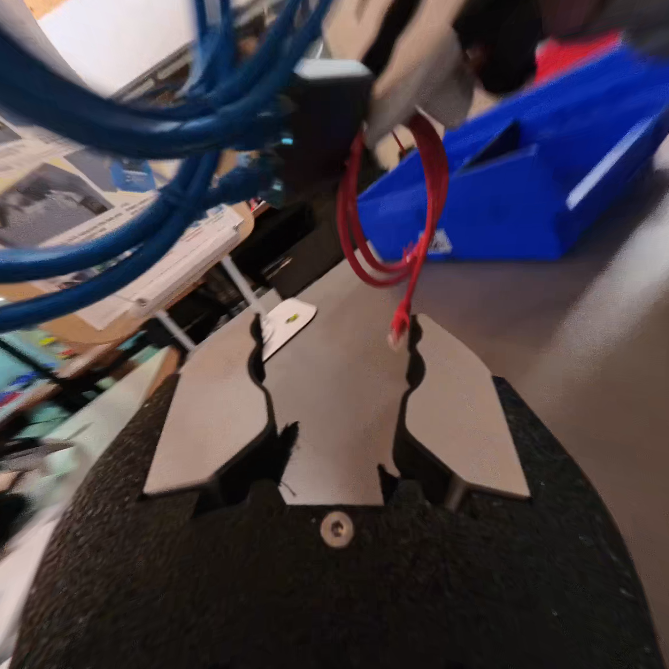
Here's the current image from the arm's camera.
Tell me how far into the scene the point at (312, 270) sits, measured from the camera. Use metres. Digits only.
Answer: 0.674
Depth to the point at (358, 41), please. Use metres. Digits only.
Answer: 0.155
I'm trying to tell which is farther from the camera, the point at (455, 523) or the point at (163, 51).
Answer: point at (163, 51)
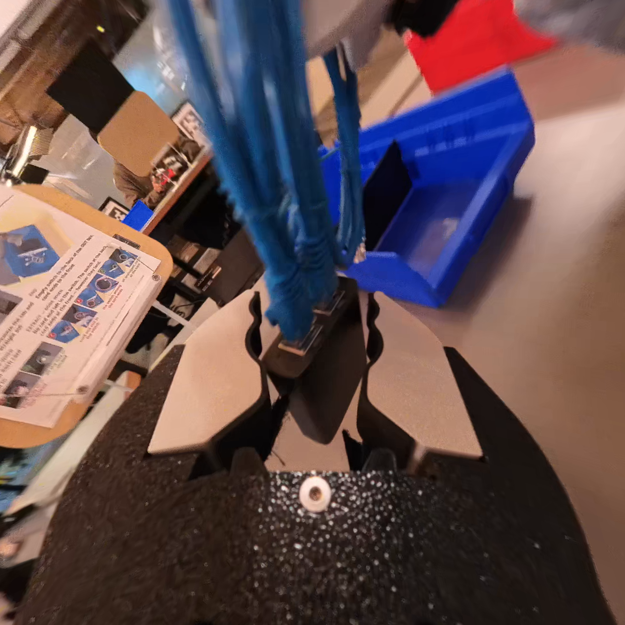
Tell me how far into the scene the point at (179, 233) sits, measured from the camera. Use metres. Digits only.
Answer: 1.759
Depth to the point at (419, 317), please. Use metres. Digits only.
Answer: 0.283
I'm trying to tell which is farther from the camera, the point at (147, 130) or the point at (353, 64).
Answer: point at (147, 130)
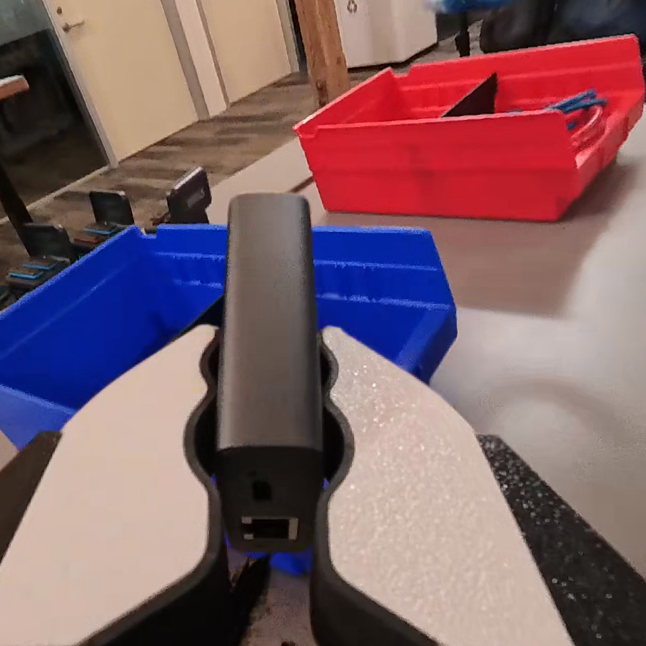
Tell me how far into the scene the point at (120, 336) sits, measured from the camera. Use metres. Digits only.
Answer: 0.498
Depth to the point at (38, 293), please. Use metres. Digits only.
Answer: 0.435
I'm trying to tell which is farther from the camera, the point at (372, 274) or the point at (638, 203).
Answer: point at (638, 203)
